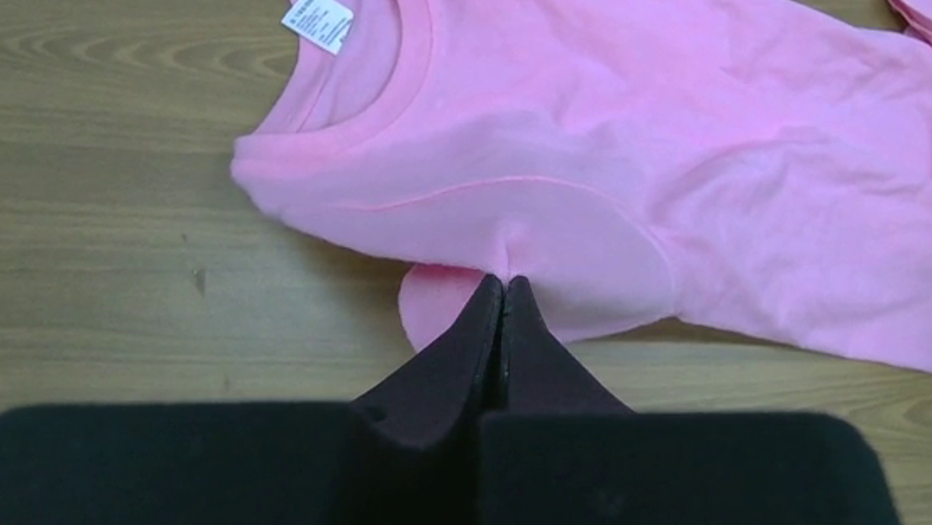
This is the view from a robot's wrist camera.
Edge to edge, the white label spans 3.7 cm.
